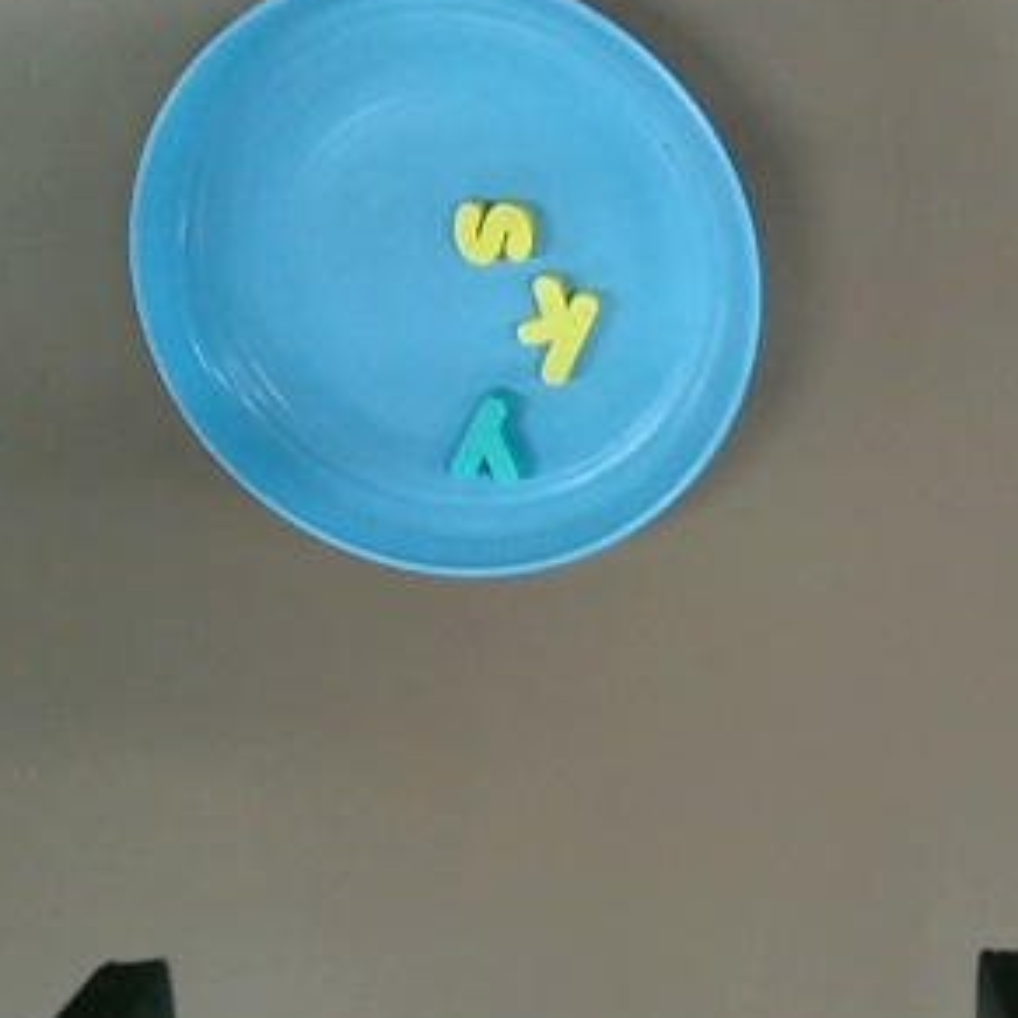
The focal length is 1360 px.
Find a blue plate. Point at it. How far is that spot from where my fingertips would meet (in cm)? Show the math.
Where the fingertips would meet: at (583, 978), depth ~ 16.4 cm
Blue plate: at (334, 348), depth ~ 45.2 cm
Ahead = object depth - fingertip depth = 45.2 - 16.4 = 28.8 cm
Right of the fingertips ~ -10.1 cm
Down from the fingertips ~ -10.2 cm
Straight-line distance = sqrt(ahead**2 + right**2 + down**2) = sqrt(28.8**2 + (-10.1)**2 + (-10.2)**2) = 32.2 cm
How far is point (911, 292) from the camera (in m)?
0.44
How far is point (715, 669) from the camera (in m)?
0.50
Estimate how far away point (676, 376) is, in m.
0.44
